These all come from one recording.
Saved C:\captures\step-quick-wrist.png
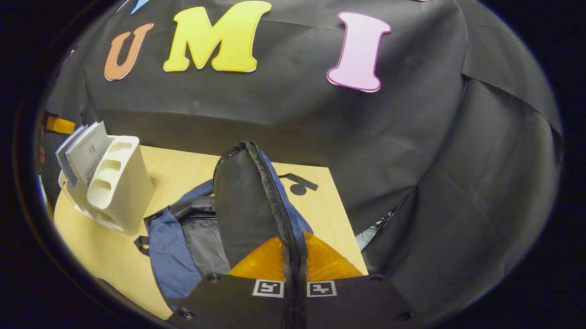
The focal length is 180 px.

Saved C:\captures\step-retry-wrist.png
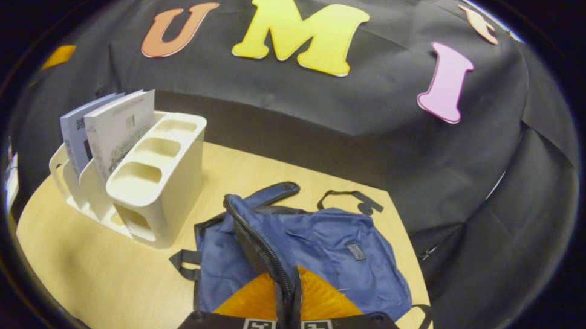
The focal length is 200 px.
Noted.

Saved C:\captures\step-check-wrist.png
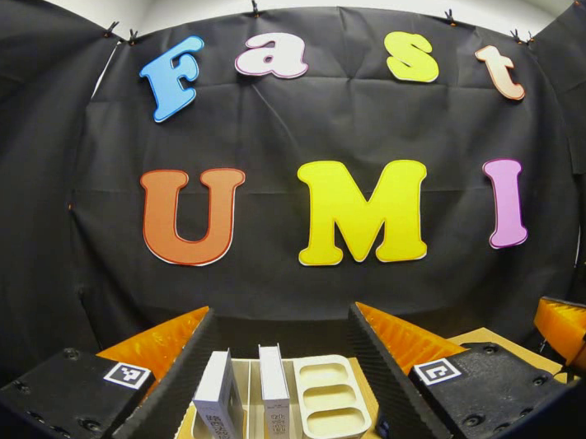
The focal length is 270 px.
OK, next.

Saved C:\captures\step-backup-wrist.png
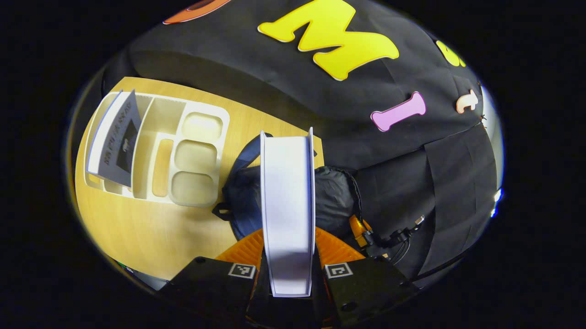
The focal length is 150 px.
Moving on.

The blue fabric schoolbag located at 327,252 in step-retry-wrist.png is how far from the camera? 0.345 metres
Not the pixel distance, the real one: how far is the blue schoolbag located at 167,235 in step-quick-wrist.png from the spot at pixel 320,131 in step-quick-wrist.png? 0.570 metres
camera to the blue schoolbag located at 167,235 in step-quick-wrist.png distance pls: 0.317 metres
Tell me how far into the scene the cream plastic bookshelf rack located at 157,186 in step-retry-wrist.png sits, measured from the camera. 0.232 metres
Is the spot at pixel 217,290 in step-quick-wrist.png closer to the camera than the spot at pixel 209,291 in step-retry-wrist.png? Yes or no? yes
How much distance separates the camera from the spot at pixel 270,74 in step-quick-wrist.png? 0.479 metres
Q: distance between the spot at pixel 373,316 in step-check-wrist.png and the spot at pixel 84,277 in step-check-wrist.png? 0.789 metres
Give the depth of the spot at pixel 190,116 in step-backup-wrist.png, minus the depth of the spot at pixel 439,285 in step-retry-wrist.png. -0.347 metres
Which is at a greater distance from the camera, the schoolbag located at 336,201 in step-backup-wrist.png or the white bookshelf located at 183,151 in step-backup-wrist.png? the schoolbag
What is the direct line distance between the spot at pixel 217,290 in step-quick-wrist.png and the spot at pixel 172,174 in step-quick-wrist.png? 0.642 metres
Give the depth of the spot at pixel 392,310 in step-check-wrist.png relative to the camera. 0.590 metres
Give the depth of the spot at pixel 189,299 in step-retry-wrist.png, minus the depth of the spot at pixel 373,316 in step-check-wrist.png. 0.095 metres
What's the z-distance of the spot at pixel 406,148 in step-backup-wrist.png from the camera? 0.610 metres
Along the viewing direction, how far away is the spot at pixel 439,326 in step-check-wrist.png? 0.607 metres
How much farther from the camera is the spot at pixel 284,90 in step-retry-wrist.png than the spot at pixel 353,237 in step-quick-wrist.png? 0.125 metres
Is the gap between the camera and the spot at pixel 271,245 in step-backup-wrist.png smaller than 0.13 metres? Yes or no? yes
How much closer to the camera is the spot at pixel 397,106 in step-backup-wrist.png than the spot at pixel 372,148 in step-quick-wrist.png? 0.194 metres
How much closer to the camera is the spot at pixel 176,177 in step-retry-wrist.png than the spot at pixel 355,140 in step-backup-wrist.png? 0.427 metres
